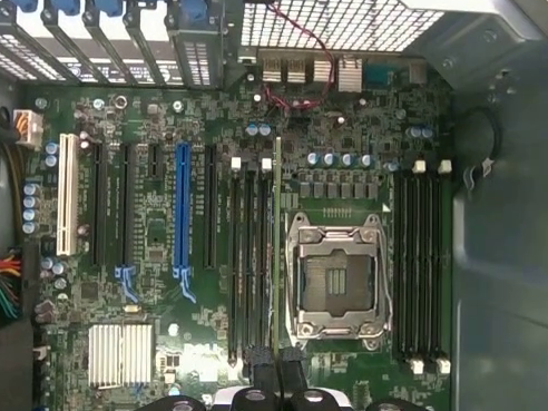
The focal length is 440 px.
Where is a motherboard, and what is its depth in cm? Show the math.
Pixel: (207, 225)
Opposite edges: (41, 265), (449, 246)
Apparent size = √((449 - 41)² + (265 - 246)²) = 408 px
True size ≈ 30.4 cm
Distance from the camera = focal length · true size / apparent size = 440 · 30.4 / 408 = 32.8 cm
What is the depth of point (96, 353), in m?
0.312
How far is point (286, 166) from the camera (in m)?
0.332
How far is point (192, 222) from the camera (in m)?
0.325
